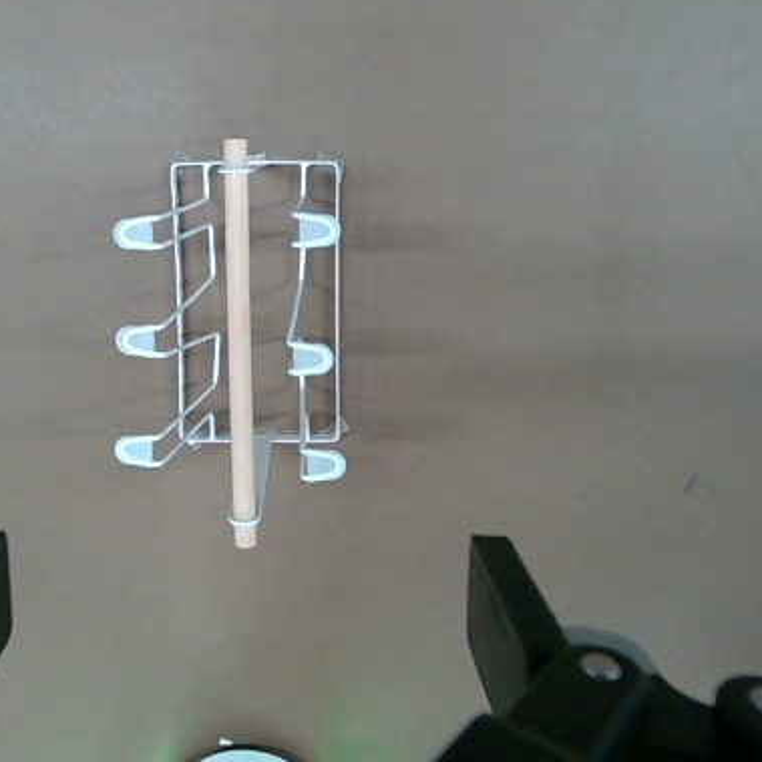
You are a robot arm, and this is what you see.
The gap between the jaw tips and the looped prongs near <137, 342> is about 33.2 cm.
